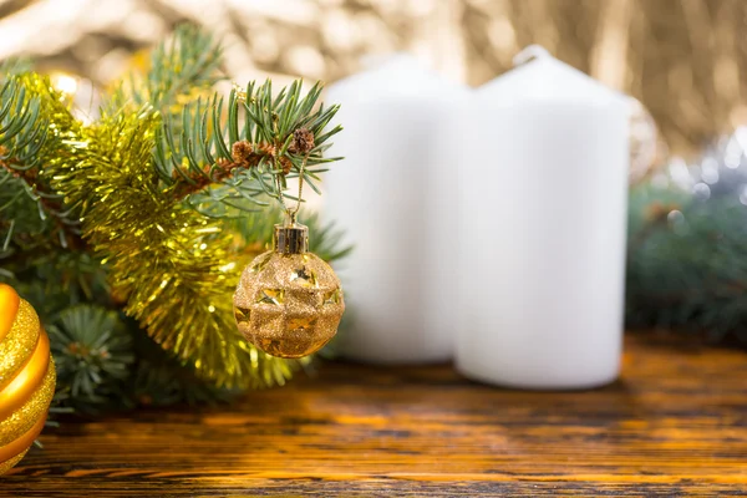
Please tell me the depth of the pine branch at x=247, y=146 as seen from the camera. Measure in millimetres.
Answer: About 295 millimetres.
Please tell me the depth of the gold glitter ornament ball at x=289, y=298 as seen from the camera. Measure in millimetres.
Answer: About 284 millimetres.
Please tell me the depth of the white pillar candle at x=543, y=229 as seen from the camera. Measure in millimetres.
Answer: About 419 millimetres.
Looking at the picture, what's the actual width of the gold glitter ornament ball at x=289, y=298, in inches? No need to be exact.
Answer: About 1 inch.
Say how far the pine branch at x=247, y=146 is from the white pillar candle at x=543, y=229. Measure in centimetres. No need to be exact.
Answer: About 16 centimetres.
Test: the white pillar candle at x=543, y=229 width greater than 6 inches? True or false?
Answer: False.
